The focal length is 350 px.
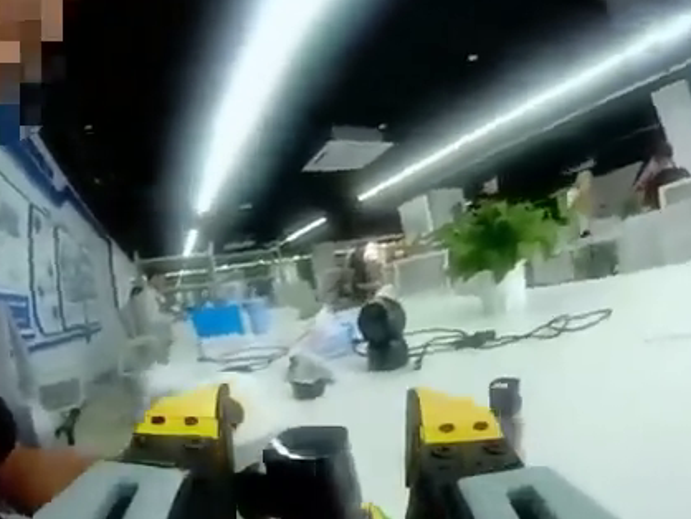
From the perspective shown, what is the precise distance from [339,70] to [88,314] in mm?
3878

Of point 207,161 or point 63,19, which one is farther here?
point 207,161

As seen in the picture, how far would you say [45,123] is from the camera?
2.093 m

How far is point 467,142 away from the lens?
4.283 meters

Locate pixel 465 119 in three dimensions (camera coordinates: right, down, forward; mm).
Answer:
(1510, -1699, 3923)

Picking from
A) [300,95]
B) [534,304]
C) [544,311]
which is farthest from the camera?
[300,95]

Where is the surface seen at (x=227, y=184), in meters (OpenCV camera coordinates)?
(-1.650, -1.031, 4.615)

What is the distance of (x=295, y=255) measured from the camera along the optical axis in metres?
5.634

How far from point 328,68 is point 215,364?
2614mm

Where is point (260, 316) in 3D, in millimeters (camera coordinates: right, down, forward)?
(-371, 256, 1502)

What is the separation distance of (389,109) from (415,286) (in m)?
2.086

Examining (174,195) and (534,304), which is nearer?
(534,304)

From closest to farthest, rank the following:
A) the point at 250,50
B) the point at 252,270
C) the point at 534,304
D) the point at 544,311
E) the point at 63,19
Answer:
1. the point at 544,311
2. the point at 534,304
3. the point at 63,19
4. the point at 250,50
5. the point at 252,270

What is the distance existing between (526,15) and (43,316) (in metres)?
4.753

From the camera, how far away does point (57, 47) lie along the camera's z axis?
1500mm

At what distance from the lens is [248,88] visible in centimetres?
270.2

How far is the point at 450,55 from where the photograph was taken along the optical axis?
2655 mm

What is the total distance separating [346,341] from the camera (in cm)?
87.0

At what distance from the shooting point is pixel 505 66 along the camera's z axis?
285.9cm

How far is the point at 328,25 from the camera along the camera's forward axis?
2149 millimetres

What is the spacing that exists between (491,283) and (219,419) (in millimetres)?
923

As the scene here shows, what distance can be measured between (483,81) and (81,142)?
4.305 m
